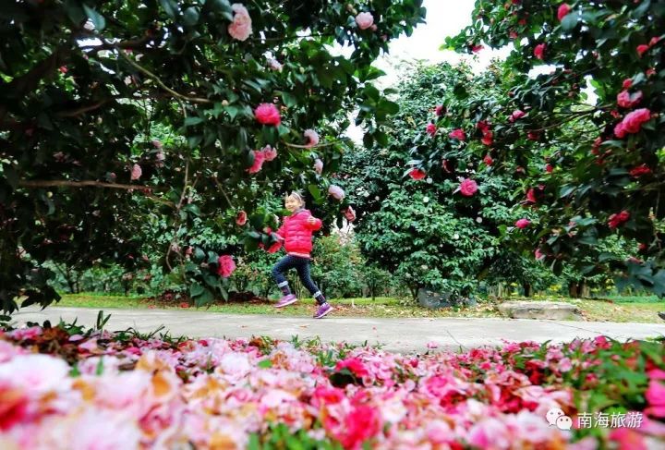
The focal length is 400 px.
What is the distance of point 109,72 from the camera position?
1.64 m

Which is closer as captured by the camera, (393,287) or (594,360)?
(594,360)

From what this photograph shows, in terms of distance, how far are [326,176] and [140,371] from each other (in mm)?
1517

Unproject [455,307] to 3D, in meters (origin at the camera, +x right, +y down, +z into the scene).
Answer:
(1.77, 1.18, 5.69)

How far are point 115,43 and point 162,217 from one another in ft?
3.67

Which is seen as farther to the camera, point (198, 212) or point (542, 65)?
point (542, 65)

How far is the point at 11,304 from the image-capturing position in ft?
5.39

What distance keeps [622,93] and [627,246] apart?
21.8 feet

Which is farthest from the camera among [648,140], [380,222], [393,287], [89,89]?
[393,287]

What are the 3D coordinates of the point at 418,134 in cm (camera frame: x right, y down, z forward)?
(55, -57, 251)

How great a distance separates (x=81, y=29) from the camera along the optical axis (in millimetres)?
1265

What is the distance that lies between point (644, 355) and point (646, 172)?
2.96ft

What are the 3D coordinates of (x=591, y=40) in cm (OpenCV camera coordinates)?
(102, -73, 156)

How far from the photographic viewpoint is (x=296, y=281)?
7.11 m

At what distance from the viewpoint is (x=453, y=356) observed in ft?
6.18

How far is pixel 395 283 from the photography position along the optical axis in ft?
21.5

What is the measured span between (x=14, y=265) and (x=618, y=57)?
2720mm

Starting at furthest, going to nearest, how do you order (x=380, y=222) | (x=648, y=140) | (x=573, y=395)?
(x=380, y=222)
(x=648, y=140)
(x=573, y=395)

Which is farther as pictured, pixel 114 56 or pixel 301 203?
pixel 301 203

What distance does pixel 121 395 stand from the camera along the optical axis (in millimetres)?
615

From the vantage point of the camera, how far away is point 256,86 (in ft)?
4.38

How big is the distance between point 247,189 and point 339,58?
31.5 inches

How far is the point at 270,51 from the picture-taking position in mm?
2023
